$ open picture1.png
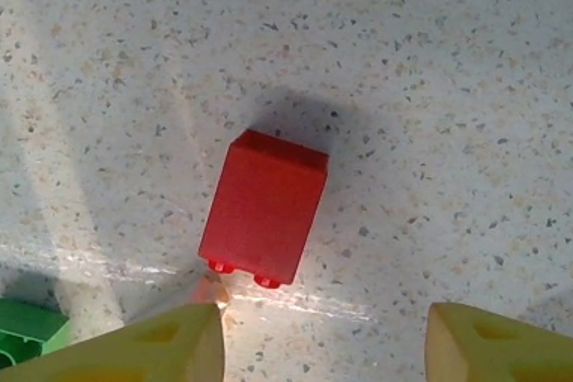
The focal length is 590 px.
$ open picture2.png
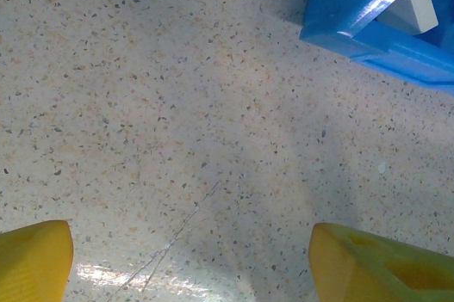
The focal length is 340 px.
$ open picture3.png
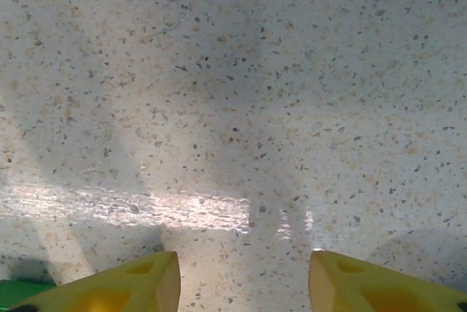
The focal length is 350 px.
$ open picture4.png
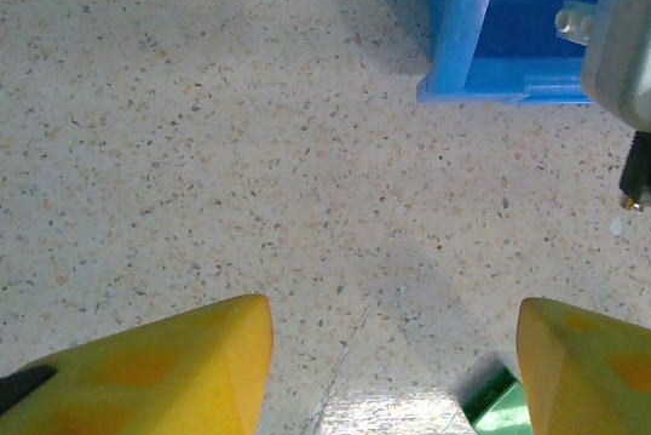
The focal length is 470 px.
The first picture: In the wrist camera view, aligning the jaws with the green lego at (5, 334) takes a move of 4.5 inches left and 3.6 inches down.
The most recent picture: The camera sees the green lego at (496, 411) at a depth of 8.9 inches.
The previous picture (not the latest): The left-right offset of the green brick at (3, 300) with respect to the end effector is 4.6 inches left.
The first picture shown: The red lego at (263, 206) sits 3.6 inches from the gripper's fingertips.
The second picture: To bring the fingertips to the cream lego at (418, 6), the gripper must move 5.9 inches right, 1.5 inches up and 6.5 inches forward.
